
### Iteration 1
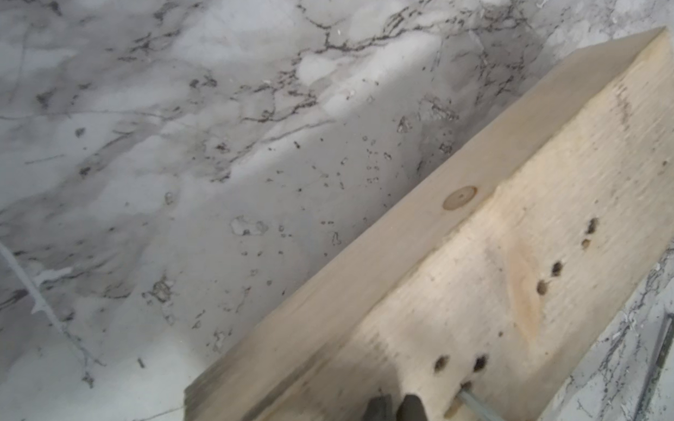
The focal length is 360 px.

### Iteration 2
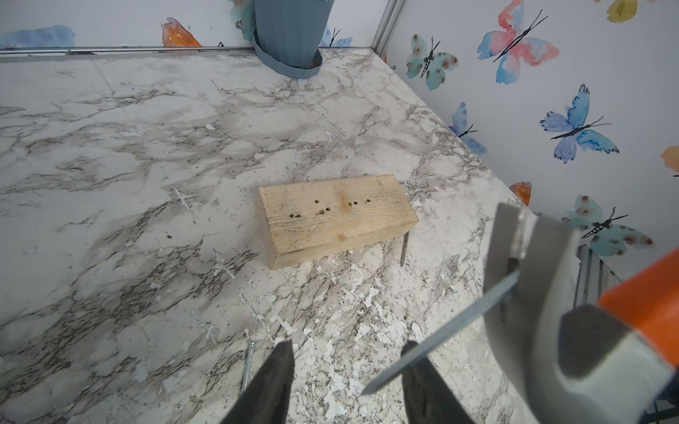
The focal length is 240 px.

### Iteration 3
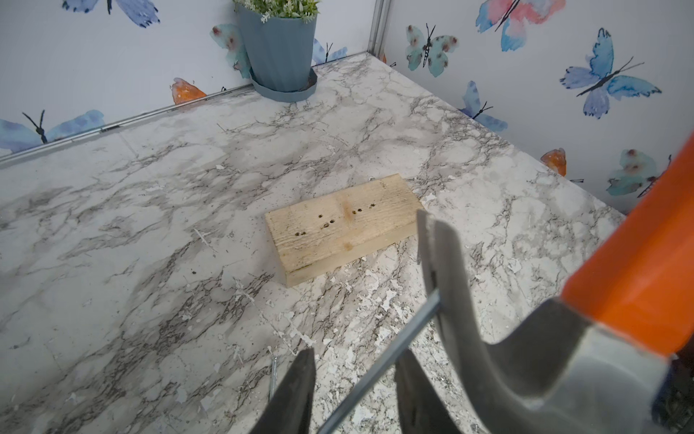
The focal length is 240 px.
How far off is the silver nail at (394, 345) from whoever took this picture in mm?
87
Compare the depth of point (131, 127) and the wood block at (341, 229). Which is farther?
point (131, 127)
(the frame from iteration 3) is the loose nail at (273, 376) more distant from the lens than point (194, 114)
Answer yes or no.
No
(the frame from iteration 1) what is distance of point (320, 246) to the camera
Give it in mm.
122
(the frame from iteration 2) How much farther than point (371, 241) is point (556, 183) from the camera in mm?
230
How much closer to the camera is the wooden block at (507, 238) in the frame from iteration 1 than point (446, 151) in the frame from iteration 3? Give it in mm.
390
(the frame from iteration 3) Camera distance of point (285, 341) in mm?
254
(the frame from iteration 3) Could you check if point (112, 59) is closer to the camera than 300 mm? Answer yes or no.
No
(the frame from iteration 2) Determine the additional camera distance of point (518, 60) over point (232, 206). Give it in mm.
236
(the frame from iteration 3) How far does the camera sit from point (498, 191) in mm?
443
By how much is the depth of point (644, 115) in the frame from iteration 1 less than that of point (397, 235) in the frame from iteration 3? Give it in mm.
222
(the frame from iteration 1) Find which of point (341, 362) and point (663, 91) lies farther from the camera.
point (663, 91)
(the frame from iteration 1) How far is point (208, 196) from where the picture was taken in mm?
113
